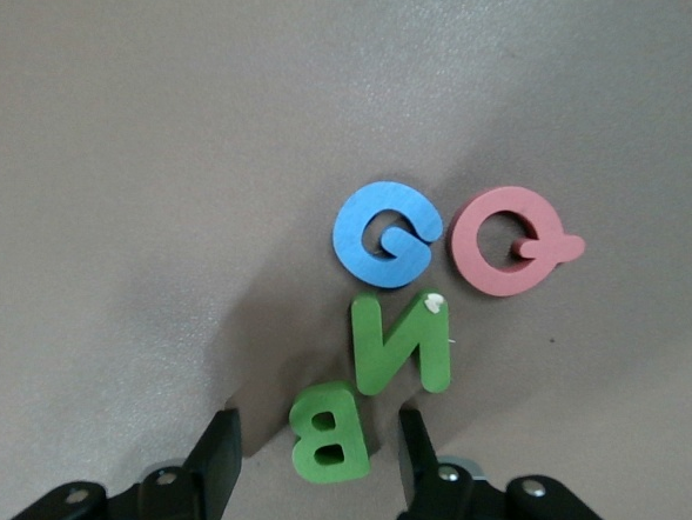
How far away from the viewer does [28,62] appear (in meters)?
0.142

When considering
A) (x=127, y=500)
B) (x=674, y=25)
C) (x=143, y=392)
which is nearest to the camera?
(x=127, y=500)

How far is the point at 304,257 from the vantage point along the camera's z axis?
14.6cm

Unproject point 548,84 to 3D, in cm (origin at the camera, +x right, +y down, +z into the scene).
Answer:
(6.0, -5.2, 13.5)

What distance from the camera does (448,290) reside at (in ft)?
0.477

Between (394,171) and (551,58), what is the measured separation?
57 mm

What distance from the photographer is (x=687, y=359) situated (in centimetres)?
14.5

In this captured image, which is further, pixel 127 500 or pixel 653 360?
pixel 653 360

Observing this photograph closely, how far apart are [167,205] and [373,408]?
0.095 metres

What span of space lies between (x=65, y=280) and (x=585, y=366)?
17.5 centimetres

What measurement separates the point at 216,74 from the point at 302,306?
0.077 m

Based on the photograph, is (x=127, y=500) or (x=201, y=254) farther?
(x=201, y=254)

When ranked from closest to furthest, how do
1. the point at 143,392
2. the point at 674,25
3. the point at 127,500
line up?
1. the point at 127,500
2. the point at 674,25
3. the point at 143,392

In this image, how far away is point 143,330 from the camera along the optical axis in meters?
0.153

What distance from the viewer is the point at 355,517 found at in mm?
159

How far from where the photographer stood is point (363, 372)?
144mm

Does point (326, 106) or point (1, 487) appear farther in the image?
point (1, 487)

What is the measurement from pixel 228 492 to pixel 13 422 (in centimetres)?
8.4

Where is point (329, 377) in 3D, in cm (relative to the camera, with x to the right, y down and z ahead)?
(-0.5, 3.9, 15.2)

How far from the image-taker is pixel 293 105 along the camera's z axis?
0.459ft

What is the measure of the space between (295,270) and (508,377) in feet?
0.256

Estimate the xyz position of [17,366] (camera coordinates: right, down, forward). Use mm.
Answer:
(-114, 37, 157)

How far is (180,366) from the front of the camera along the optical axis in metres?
0.154
